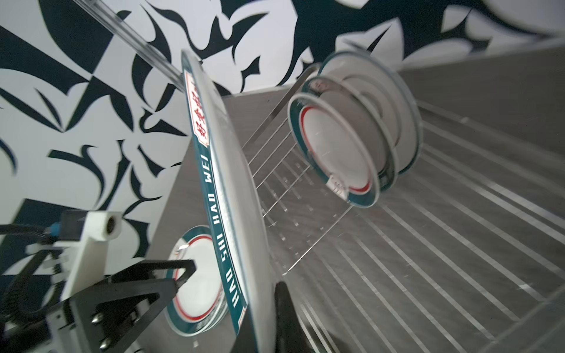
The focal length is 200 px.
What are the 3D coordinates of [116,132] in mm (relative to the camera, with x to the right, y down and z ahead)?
(-461, -129, 595)

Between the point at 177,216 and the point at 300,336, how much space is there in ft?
2.034

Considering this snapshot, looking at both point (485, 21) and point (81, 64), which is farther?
point (81, 64)

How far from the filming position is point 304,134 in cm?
34.3

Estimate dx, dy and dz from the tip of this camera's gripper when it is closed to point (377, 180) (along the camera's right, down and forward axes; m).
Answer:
(0.120, -0.048, 0.126)

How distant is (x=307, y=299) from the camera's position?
0.336 m

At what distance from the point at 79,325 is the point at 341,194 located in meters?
0.353

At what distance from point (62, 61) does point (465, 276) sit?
2.900 feet

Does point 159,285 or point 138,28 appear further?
point 138,28

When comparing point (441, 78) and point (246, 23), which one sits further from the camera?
point (246, 23)

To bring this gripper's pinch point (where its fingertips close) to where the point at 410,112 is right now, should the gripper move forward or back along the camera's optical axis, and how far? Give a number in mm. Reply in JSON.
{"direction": "forward", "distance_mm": 111}

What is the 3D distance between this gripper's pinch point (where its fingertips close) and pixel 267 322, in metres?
0.028

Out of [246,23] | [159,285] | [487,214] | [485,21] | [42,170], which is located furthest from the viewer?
[42,170]

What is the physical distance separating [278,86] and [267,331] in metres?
0.603

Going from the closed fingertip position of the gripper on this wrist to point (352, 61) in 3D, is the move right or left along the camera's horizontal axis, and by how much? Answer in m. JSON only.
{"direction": "right", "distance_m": 0.099}

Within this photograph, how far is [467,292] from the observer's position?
24.2 cm

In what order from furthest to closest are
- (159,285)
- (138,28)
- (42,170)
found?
(138,28)
(42,170)
(159,285)

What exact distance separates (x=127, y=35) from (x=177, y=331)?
734mm

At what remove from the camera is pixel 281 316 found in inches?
2.73

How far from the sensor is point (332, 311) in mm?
311

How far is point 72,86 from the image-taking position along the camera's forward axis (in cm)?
50.8

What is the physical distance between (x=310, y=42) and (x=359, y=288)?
45.8 cm

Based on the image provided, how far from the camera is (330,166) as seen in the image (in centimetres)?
34.4

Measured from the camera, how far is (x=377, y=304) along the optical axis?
0.284 m

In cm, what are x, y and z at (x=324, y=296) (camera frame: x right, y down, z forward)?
(8.9, 18.1, 32.4)

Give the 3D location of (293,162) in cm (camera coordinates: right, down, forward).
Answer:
(5.2, -3.3, 44.2)

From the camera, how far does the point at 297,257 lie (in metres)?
0.368
